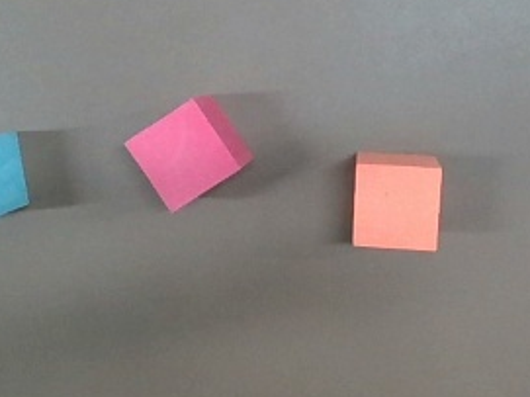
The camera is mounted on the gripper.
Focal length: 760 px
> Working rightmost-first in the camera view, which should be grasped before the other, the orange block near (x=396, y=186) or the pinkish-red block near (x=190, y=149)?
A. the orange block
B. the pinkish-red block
A
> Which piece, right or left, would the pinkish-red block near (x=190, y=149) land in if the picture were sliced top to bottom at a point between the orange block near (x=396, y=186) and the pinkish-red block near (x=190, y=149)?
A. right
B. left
B
